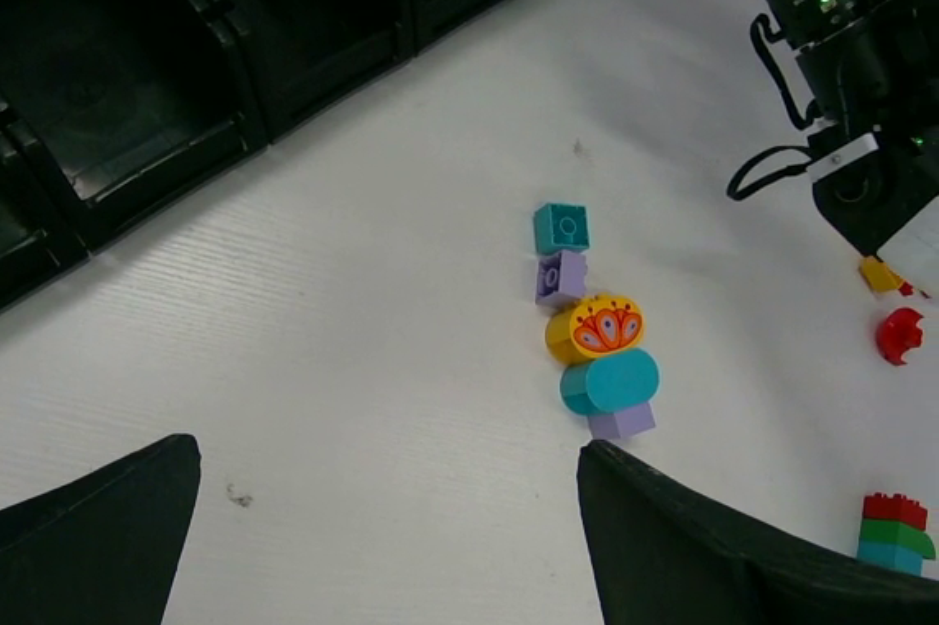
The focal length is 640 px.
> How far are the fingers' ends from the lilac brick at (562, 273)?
31.6 centimetres.
